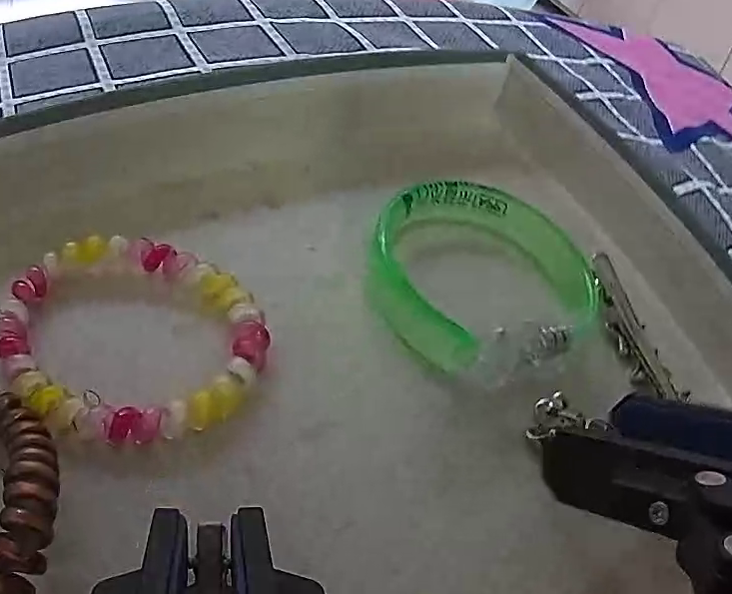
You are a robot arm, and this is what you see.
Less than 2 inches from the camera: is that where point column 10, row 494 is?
no

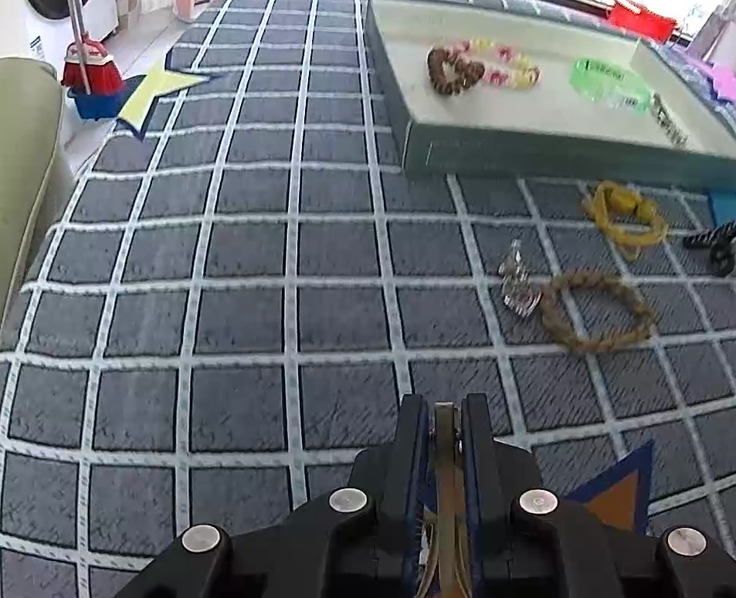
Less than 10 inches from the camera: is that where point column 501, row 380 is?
yes

